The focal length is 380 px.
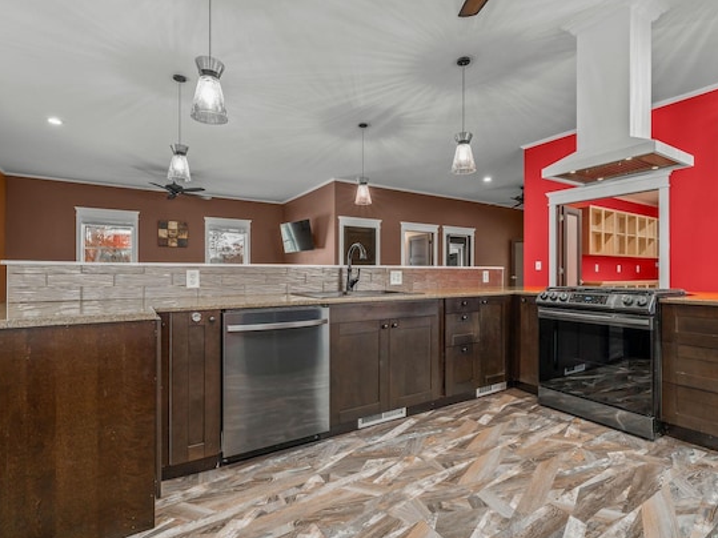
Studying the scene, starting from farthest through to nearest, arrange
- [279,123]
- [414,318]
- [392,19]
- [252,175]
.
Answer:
[252,175] > [279,123] > [414,318] > [392,19]

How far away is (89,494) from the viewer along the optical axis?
1532 millimetres

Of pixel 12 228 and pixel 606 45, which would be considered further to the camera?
pixel 12 228

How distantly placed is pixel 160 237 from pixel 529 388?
699cm

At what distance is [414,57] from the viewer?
2.74 meters

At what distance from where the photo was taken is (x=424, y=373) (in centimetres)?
289

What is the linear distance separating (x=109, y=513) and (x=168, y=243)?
6797 mm

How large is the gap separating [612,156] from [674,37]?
92 cm

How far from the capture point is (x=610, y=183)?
132 inches

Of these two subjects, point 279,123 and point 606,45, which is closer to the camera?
point 606,45

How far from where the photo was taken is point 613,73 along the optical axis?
236cm

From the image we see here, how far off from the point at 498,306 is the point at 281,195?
5708 mm

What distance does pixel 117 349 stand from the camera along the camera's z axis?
1575mm

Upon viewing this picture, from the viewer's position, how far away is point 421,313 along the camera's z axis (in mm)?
2871

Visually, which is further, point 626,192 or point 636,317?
point 626,192

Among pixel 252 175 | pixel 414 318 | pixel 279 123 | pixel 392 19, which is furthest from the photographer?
pixel 252 175

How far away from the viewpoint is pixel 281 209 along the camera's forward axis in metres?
8.77

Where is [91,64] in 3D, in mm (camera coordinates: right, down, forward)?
(-1982, -1516, 2926)

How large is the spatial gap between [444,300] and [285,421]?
1.48 meters

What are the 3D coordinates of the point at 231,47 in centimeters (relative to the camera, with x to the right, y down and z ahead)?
(-86, -150, 264)

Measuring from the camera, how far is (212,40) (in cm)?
256

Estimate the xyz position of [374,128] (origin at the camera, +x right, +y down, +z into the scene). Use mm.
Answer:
(180, -1532, 4190)

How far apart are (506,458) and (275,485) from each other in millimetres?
1303
